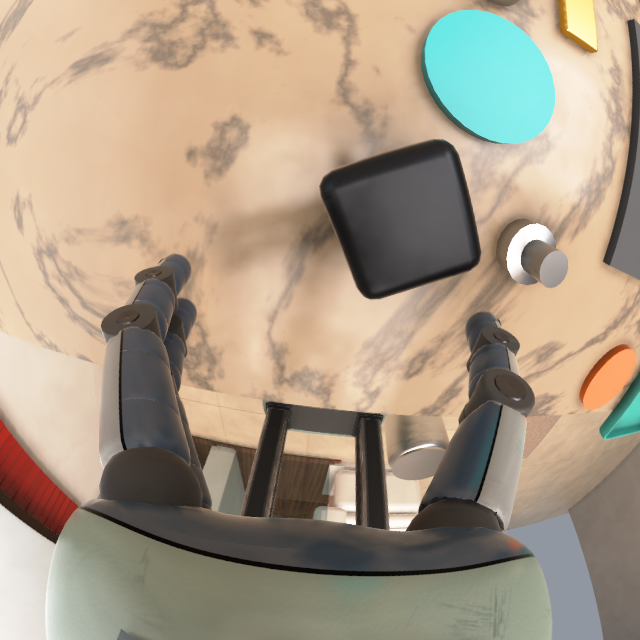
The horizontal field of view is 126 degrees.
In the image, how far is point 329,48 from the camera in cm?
9.6

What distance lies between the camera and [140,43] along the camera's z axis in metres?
0.088

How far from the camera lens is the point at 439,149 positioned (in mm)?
75

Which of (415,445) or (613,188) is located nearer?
(613,188)

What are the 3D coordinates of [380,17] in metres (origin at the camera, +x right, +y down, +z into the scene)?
(0.029, -0.146, 0.084)

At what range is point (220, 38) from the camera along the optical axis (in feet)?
0.303

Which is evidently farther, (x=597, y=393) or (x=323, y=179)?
(x=597, y=393)

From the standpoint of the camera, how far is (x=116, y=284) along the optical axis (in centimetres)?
16.9

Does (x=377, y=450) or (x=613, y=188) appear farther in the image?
(x=377, y=450)

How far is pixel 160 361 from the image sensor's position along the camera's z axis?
6.3cm

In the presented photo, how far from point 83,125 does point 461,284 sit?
257mm

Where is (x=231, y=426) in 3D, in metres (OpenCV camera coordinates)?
(-0.514, 0.619, 1.565)

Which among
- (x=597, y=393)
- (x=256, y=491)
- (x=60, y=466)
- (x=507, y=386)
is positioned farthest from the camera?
(x=60, y=466)

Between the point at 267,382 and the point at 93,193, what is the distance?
17.9 centimetres

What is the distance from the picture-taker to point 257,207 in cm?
14.1

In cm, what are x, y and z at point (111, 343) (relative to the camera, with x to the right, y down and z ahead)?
(-5.3, 0.6, 6.1)

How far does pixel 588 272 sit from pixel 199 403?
1674 mm

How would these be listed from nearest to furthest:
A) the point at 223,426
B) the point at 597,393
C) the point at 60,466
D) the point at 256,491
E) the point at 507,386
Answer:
1. the point at 507,386
2. the point at 597,393
3. the point at 256,491
4. the point at 60,466
5. the point at 223,426

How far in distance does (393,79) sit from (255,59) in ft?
0.222

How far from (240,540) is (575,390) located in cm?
29.9

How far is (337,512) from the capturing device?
4.534 feet

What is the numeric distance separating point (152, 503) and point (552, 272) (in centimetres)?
16.7

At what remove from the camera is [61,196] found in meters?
0.135
